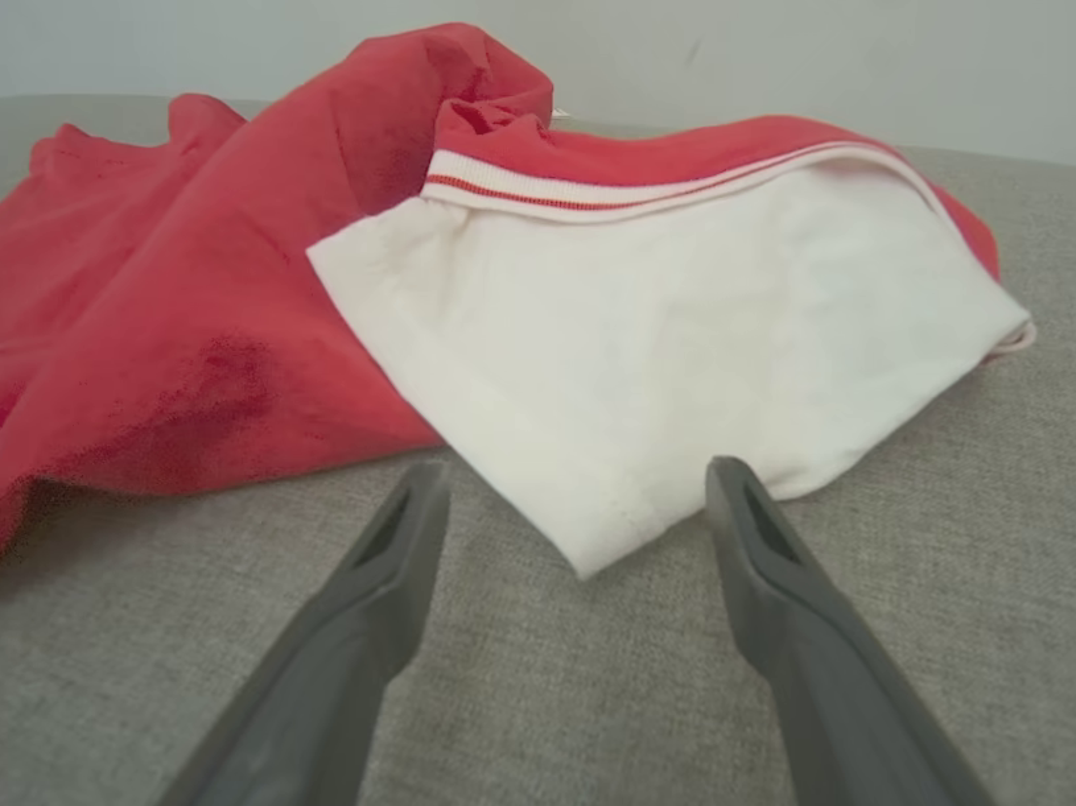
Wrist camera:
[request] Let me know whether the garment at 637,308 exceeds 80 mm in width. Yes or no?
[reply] Yes
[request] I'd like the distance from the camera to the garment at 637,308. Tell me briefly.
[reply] Somewhere near 154 mm.
